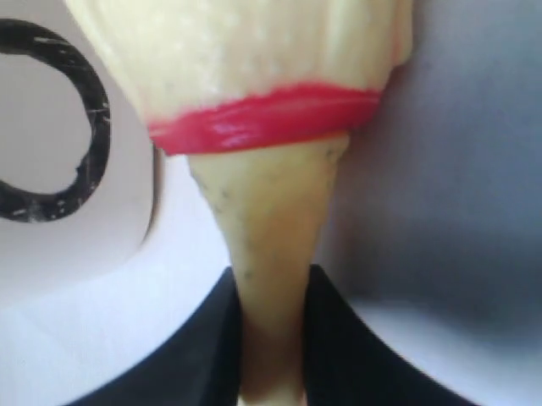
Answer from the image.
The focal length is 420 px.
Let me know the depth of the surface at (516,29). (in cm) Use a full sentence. Along the camera's viewing axis, the surface at (516,29) is 9.3 centimeters out.
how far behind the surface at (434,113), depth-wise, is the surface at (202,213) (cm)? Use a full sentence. The distance from the camera to the surface at (202,213) exceeds that to the surface at (434,113) by 6.3 centimeters.
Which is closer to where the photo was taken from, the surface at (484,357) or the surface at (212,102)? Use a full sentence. From the camera's viewpoint, the closer of the surface at (484,357) and the surface at (212,102) is the surface at (212,102).
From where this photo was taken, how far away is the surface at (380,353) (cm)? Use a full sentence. The camera sees the surface at (380,353) at a depth of 7.4 centimeters.
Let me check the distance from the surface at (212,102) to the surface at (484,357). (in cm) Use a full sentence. The surface at (212,102) and the surface at (484,357) are 9.0 centimeters apart.
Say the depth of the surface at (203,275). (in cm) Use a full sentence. In this image, the depth of the surface at (203,275) is roughly 17.2 centimeters.
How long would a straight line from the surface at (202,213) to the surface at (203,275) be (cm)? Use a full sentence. Measured in 3D, the distance from the surface at (202,213) to the surface at (203,275) is 2.6 centimeters.
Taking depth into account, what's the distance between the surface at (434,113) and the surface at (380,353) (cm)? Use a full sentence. Going straight from the surface at (434,113) to the surface at (380,353) covers 6.1 centimeters.
